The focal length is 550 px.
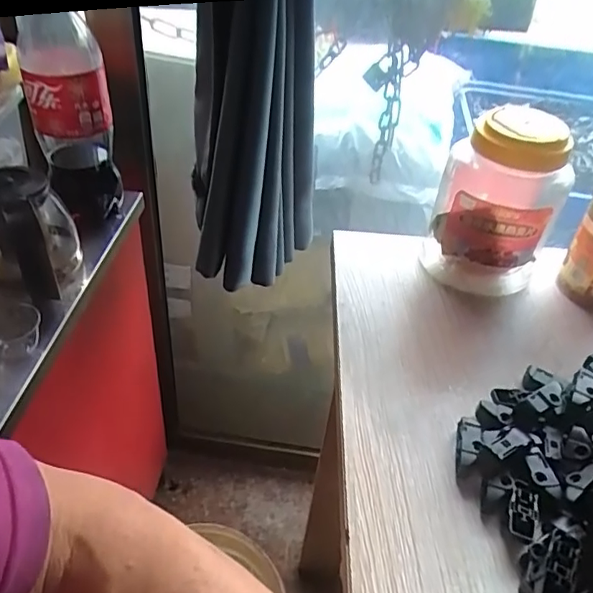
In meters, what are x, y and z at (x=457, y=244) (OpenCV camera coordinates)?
(0.161, -0.052, 0.556)

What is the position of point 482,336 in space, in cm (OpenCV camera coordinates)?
(17.9, 3.8, 53.6)

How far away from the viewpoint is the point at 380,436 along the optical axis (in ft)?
1.404

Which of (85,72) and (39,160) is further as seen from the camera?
(39,160)

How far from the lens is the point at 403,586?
34.6cm

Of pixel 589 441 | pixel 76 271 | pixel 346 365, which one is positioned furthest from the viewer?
pixel 76 271

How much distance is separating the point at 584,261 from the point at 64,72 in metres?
0.561

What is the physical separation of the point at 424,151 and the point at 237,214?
506mm

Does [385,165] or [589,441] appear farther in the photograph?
[385,165]

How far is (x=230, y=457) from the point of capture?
1.216m

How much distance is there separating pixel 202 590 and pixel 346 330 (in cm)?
28.4

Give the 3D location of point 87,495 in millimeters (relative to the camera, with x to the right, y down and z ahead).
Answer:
(-114, 108, 303)

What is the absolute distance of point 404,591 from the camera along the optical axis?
0.343m

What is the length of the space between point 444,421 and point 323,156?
2.622 ft

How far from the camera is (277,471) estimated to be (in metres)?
1.227

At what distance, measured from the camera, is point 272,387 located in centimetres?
142.5

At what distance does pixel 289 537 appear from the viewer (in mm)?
1159

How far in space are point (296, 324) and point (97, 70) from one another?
0.865 meters

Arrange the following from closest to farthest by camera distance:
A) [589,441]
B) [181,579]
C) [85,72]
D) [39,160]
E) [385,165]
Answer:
[181,579] → [589,441] → [85,72] → [39,160] → [385,165]

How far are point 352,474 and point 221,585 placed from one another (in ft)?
0.470

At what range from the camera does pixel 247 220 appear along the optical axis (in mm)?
778

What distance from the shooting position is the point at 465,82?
60.37 inches

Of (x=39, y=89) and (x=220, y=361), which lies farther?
(x=220, y=361)
